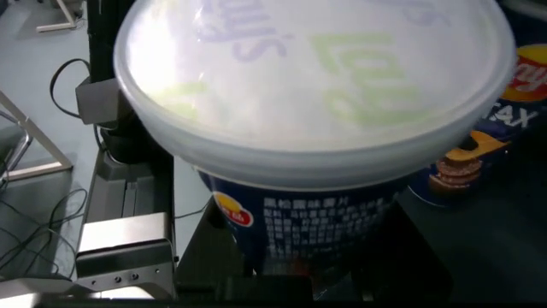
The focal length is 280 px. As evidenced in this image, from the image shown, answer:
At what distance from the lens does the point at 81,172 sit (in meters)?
1.489

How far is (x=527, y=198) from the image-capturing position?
1.024ft

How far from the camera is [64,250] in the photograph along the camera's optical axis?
1223 millimetres

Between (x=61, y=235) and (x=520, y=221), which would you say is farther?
(x=61, y=235)

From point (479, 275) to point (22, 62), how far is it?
3102 millimetres

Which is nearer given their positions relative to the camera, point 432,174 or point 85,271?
point 432,174

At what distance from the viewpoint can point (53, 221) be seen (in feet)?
4.334

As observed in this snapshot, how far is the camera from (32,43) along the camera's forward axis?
2446 millimetres

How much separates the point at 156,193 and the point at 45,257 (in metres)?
1.130

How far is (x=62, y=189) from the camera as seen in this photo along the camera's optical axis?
1435 mm

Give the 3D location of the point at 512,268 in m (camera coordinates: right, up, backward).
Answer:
(0.241, -0.116, -0.279)

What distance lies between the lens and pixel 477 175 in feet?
0.886

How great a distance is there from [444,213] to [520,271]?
0.266ft

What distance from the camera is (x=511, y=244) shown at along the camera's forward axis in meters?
0.295

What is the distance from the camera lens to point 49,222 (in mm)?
1323

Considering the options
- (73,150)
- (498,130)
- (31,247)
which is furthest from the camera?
(73,150)

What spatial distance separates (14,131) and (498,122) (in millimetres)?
2288

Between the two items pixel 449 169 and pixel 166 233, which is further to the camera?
pixel 166 233

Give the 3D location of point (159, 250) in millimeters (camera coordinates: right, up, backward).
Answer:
(-176, -153, -437)

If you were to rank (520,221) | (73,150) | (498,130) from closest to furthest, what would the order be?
(498,130) → (520,221) → (73,150)

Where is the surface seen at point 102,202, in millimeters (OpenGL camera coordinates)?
(-286, -84, -470)

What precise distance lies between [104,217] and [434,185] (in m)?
0.475

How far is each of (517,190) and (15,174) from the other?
6.684 feet
